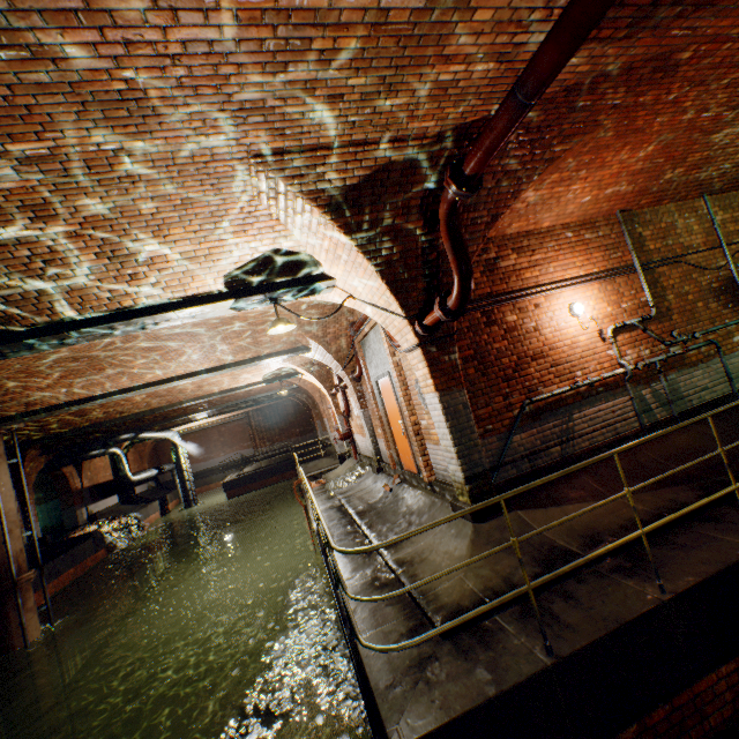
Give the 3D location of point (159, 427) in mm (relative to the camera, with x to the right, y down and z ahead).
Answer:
(-12726, 3541, 22438)

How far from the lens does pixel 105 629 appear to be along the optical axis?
16375mm

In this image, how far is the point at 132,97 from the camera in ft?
8.03

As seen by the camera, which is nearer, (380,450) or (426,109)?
(426,109)

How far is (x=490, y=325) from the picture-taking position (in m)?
5.92

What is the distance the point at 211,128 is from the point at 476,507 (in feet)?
12.1

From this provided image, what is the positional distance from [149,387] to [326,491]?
241 inches

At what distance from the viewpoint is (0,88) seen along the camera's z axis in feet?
7.08

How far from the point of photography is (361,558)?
6.00 meters

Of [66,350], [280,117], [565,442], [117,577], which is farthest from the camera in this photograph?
[117,577]

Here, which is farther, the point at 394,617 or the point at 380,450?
the point at 380,450

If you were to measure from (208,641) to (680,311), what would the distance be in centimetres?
1988

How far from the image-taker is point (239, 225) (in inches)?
164

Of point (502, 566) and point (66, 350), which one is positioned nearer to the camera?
point (502, 566)

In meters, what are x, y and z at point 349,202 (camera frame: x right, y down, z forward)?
(-0.22, -1.84, 4.07)

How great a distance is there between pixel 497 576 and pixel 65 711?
1677cm

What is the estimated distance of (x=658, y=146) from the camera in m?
5.32

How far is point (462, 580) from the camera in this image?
4211 mm

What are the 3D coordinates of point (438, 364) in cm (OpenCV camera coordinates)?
(100, -8, 536)

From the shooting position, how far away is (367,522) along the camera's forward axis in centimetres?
734

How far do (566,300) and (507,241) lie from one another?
4.69ft

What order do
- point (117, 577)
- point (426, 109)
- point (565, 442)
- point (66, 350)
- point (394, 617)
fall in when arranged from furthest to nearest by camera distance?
point (117, 577), point (66, 350), point (565, 442), point (394, 617), point (426, 109)

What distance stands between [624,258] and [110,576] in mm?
23706
